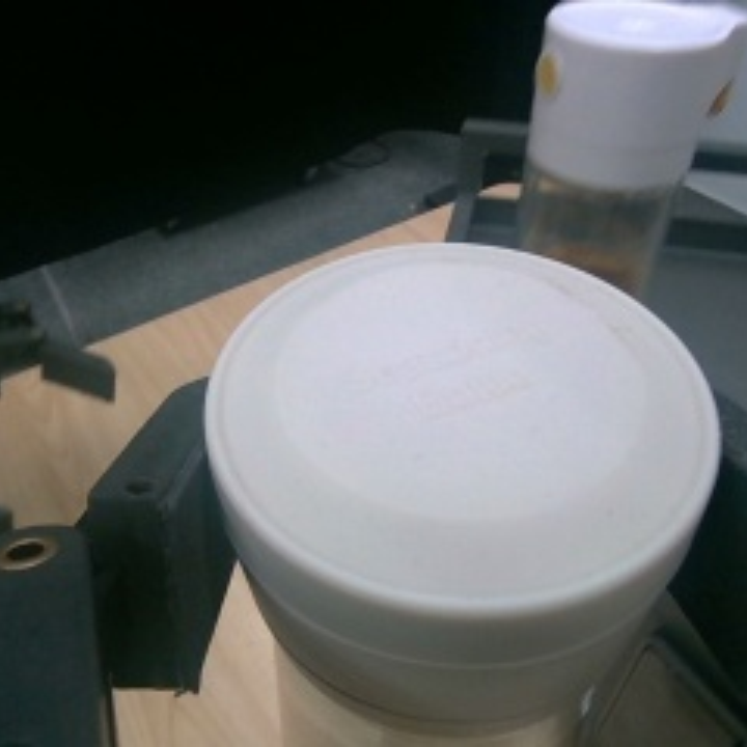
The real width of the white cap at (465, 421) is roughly 53 mm.
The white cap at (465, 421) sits 71 mm from the camera.
